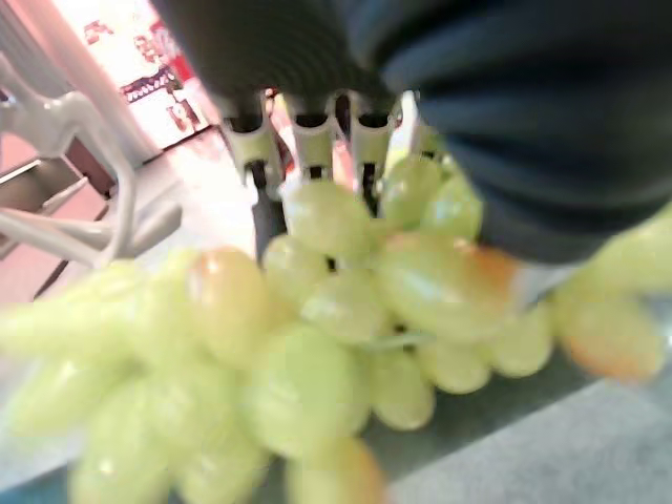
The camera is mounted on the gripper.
Please verify whether the lens is less than 0.05 m from the point at (299, 263). Write 1 for yes and 0 for no.
0
Is the camera closer to the point at (478, 324) than to the point at (288, 461)? Write 1 for yes and 0 for no.
1
How far off is the point at (259, 384) from whoever took this picture (m)?
Maybe 0.066 m.
How far into the scene is the point at (655, 479), counting from the camera (m)?
Maybe 0.077 m.
What is the distance between the camera and the point at (353, 243) (m)?
Its depth is about 0.078 m.
